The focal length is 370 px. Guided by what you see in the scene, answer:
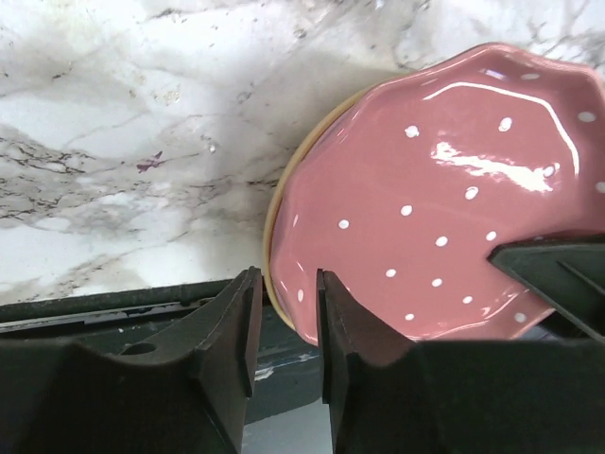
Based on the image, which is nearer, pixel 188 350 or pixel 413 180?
pixel 188 350

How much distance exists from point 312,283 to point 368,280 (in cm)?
3.4

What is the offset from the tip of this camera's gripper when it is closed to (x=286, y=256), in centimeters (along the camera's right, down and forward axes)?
(-0.3, -0.5, 5.1)

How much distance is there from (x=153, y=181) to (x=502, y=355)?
0.19 m

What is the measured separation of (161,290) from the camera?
223 mm

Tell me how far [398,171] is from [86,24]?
0.495 feet

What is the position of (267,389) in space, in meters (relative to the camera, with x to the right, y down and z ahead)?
(-0.032, 0.132, 0.309)

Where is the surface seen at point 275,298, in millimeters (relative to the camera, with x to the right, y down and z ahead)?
(-19, 41, 230)

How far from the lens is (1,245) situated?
0.557ft

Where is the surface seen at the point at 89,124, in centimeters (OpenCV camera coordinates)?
(-9.7, -4.8, 16.5)

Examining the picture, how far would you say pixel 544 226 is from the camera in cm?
21.0

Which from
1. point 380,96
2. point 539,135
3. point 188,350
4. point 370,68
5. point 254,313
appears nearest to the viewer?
point 188,350

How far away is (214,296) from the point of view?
0.25 metres

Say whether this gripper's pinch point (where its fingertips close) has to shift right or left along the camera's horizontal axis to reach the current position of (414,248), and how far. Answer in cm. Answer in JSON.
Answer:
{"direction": "right", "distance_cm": 6.9}

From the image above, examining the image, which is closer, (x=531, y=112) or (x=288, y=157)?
(x=531, y=112)

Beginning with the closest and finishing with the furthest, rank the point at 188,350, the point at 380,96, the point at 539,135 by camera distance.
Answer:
the point at 188,350 < the point at 380,96 < the point at 539,135

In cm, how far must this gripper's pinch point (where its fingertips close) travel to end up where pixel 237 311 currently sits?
5.2

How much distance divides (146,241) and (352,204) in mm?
114

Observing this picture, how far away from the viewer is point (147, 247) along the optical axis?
0.20 m

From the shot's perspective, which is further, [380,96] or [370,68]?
[370,68]

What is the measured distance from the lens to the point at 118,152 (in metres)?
0.18

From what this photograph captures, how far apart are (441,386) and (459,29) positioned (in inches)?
10.74

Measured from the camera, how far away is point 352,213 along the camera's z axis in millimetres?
195

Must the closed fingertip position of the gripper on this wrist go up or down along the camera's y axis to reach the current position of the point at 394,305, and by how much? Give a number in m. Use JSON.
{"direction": "down", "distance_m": 0.027}

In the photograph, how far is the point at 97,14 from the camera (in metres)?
0.15

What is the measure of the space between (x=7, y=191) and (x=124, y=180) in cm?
4.7

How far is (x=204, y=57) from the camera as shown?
0.18 metres
